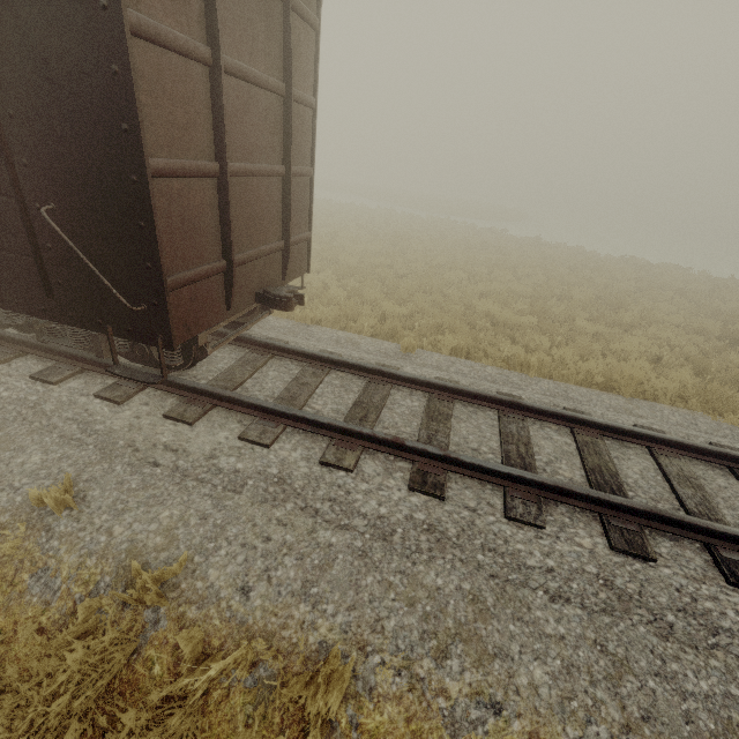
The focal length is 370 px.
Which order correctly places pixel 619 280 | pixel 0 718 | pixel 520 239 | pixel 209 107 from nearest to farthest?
pixel 0 718 → pixel 209 107 → pixel 619 280 → pixel 520 239

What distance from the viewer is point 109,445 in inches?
160

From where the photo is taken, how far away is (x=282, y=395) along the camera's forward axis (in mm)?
4984

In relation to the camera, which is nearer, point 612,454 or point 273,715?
point 273,715

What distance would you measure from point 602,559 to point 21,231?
6113 mm

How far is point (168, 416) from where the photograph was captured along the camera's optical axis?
4355 millimetres

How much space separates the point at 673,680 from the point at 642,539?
115 centimetres

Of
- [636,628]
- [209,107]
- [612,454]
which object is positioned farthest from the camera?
[612,454]

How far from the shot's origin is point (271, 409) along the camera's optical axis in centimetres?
445

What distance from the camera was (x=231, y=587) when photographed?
2984 millimetres

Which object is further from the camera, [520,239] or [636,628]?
[520,239]

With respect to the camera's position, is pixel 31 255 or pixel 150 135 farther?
pixel 31 255

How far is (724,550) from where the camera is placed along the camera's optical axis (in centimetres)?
360

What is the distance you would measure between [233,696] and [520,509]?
9.45 ft

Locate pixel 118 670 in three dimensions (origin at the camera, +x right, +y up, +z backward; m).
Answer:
(-1.80, -2.15, -2.64)

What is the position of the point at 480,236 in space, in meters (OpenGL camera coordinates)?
(6.92, 8.28, -22.95)

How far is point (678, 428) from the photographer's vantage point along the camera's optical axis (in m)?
5.64

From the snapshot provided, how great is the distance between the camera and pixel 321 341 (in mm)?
7062

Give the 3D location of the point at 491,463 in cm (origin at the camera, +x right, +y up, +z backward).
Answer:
(133, -103, -404)

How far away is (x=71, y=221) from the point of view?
318 centimetres

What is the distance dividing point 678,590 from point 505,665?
5.97ft

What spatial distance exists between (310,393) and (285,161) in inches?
120
